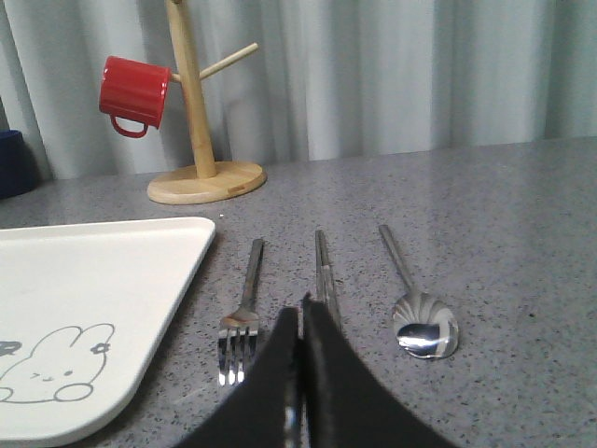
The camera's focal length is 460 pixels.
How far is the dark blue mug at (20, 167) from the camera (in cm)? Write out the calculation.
True size ≈ 8.2 cm
Endpoints: (20, 133), (20, 193)
Size in pixels = 193 - 133 = 60 px
Distance from the camera = focal length * true size / size in pixels = 460 * 8.2 / 60 = 62.9 cm
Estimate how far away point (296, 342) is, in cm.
9.3
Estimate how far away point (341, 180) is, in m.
0.564
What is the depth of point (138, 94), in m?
0.515
